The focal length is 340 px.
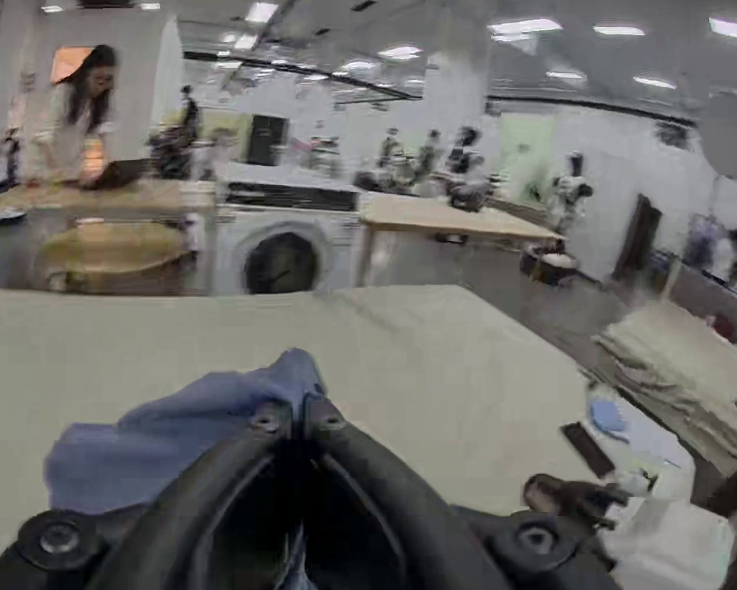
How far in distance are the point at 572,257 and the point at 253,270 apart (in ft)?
13.060

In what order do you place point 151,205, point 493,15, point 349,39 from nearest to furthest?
point 151,205
point 493,15
point 349,39

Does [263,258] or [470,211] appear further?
[470,211]

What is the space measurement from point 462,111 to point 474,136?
2564 millimetres

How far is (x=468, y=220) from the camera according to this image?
192.4 centimetres

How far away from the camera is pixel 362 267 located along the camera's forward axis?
1.595 meters

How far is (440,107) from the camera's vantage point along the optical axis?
6.020 meters

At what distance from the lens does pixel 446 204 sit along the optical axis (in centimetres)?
231.8

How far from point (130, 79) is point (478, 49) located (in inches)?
264.33

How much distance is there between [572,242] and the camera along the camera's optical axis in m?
4.189

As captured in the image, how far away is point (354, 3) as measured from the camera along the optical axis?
22.628 feet

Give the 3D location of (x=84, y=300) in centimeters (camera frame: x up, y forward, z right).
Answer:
(-3.9, 66.4, -73.1)

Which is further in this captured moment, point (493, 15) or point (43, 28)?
point (493, 15)

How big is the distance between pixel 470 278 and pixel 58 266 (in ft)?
11.021

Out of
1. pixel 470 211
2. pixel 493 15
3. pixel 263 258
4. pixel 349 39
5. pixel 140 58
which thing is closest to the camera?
pixel 263 258

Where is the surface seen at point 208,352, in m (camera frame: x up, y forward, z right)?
(-0.131, 0.660, -0.335)

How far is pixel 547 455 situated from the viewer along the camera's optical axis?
59.5 cm

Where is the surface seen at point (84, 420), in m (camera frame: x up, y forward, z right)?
(-0.226, 0.390, -0.439)

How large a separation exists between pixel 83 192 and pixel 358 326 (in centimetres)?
122.1

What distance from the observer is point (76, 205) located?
860 millimetres

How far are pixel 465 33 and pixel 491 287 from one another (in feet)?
18.299

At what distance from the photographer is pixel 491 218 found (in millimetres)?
2258

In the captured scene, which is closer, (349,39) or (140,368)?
(140,368)
